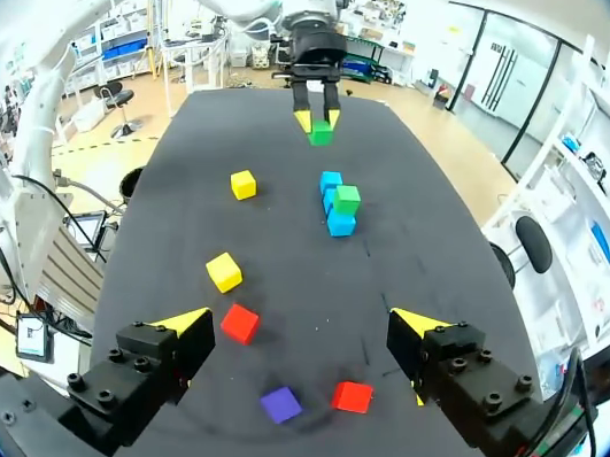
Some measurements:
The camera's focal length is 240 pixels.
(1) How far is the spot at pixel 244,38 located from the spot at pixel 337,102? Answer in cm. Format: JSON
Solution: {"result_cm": 402.0}
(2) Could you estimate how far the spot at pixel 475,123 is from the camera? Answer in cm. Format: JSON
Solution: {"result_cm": 319.3}
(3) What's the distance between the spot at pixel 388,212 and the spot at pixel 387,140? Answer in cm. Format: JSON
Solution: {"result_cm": 27.4}
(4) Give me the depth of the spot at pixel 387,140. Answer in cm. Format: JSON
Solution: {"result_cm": 57.6}
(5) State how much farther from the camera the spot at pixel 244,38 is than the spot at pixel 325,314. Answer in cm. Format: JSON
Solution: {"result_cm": 267.4}
